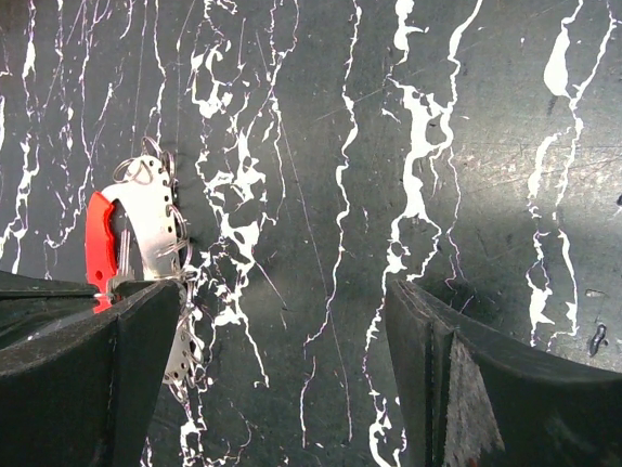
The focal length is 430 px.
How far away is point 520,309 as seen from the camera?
187 mm

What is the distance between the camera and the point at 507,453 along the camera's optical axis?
68mm

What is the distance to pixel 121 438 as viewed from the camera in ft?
0.318

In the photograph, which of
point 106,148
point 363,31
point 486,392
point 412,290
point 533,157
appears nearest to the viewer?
point 486,392

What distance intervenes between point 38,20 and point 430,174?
1.073ft

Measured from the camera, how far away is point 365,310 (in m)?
0.218

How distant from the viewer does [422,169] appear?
20.3 centimetres

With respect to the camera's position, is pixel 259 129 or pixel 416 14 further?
pixel 259 129

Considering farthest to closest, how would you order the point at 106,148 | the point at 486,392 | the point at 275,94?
the point at 106,148, the point at 275,94, the point at 486,392

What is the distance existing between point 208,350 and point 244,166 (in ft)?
0.382

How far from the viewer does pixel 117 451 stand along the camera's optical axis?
0.310 ft

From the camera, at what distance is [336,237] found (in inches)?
8.81

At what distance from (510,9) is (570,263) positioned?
11.1cm

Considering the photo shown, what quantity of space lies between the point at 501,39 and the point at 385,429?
19.2cm

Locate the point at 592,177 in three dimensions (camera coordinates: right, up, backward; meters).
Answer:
(0.114, 0.023, -0.173)

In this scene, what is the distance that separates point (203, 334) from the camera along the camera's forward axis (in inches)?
10.47

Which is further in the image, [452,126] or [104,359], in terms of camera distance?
[452,126]

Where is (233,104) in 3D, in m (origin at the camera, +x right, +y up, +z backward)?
(-0.045, 0.075, -0.249)

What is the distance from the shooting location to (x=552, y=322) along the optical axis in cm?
18.1

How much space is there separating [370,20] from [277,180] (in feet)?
0.307

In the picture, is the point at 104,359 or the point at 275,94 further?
the point at 275,94

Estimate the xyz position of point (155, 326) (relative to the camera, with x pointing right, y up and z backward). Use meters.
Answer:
(-0.045, -0.027, -0.122)
